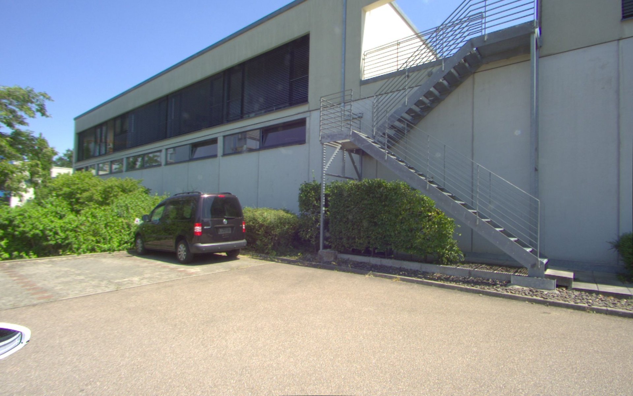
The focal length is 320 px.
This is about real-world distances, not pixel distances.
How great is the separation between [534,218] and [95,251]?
484 inches

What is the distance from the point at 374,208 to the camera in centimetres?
778

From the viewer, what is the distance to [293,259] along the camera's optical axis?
8914mm

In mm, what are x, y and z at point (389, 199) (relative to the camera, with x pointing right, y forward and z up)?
(1714, 7661, 100)

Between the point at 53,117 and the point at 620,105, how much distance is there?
16824mm

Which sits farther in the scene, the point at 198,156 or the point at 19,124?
the point at 198,156

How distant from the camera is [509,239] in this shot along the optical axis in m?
6.09

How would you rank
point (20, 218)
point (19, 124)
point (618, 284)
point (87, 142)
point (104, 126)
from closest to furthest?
point (618, 284) < point (20, 218) < point (19, 124) < point (104, 126) < point (87, 142)

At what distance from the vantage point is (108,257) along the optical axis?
961 cm

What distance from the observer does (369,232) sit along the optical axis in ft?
26.2

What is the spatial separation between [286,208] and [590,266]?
30.6ft

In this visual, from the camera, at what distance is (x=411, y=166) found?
8197 millimetres

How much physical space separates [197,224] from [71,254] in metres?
4.75

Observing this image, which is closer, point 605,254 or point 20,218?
point 605,254

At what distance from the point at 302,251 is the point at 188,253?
3.09m

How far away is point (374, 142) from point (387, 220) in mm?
2368

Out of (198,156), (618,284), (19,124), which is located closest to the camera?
(618,284)

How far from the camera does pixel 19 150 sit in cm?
1176

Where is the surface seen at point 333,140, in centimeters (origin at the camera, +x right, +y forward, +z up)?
(44, 877, 167)

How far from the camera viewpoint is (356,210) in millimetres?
8066

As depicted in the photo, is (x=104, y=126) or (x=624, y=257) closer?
(x=624, y=257)

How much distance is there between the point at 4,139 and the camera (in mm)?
10980

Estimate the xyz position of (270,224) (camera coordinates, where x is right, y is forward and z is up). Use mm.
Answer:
(-1397, 9803, -602)
